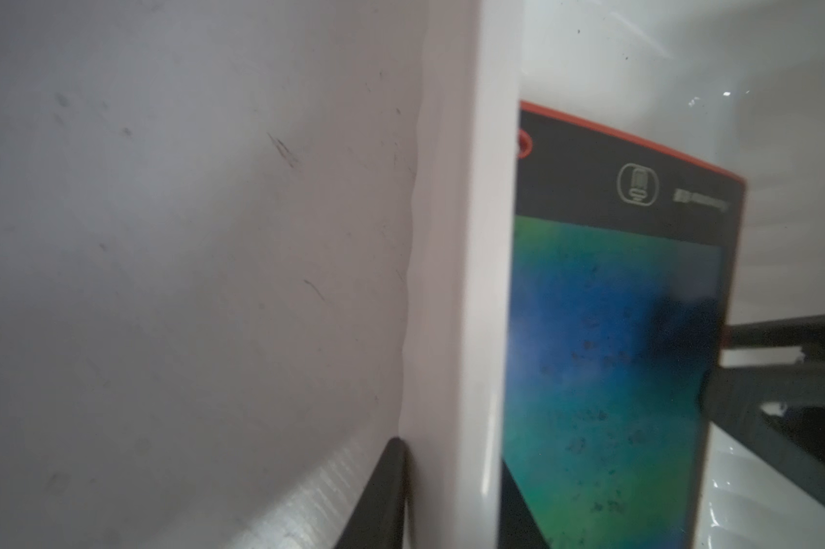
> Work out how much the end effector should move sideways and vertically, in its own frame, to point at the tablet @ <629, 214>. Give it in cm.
right by 6.9 cm, up by 5.6 cm
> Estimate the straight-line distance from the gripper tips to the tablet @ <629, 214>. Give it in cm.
9.8 cm
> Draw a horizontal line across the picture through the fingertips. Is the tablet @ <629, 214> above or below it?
above
